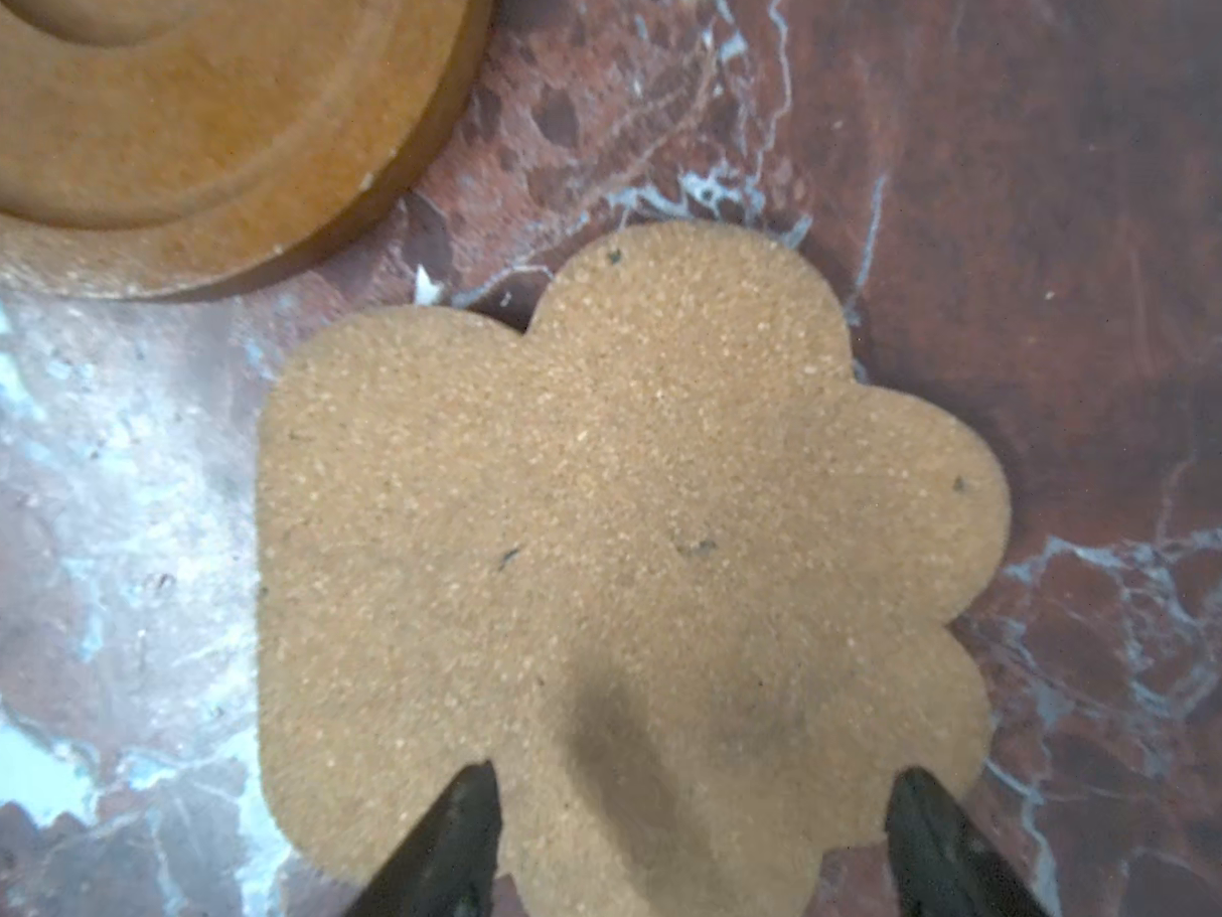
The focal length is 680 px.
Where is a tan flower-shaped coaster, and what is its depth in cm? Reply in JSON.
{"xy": [625, 552], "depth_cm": 11.1}
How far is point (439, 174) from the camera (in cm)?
11.0
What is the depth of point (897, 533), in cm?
11.2
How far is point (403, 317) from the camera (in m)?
0.105
